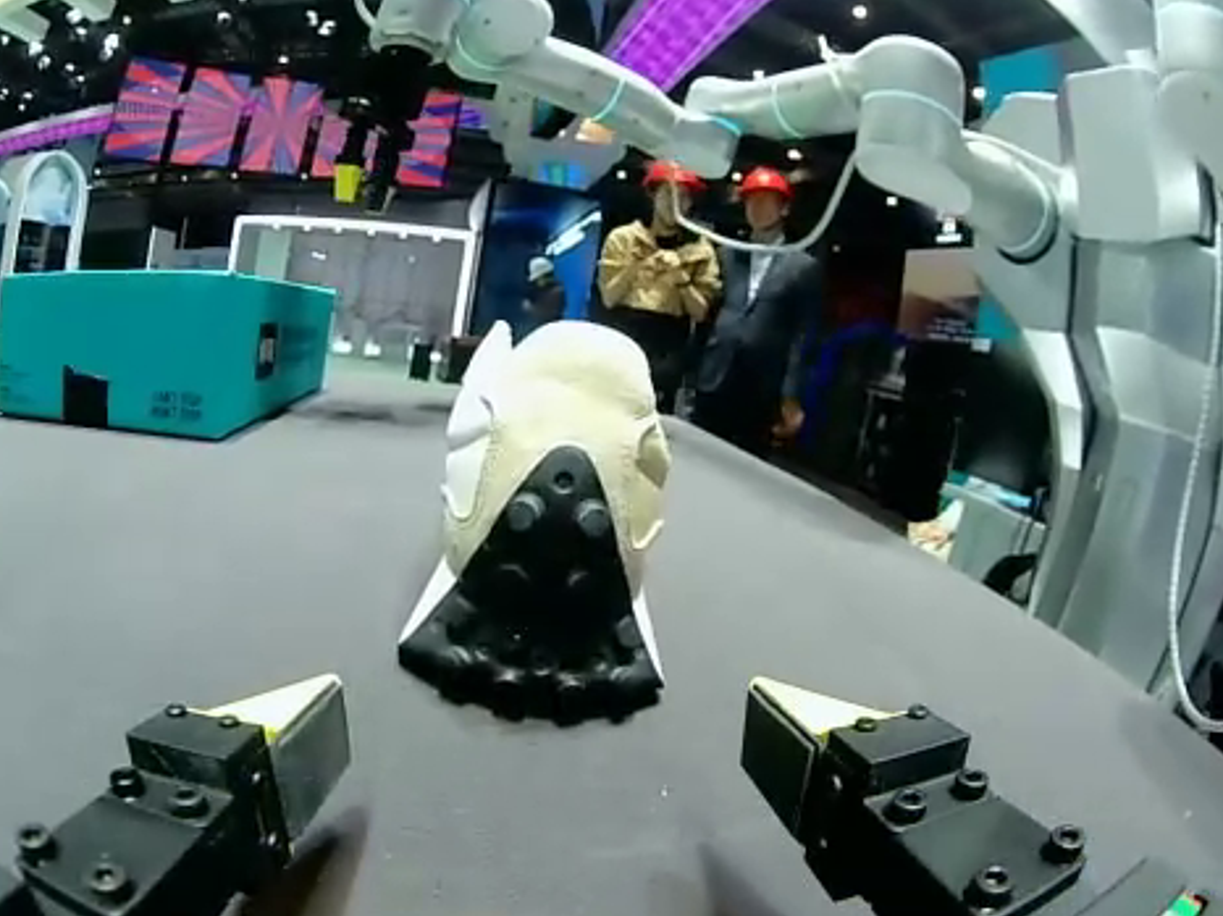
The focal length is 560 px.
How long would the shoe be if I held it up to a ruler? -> 0.120 m
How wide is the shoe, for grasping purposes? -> 0.069 m
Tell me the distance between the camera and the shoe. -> 0.160 m
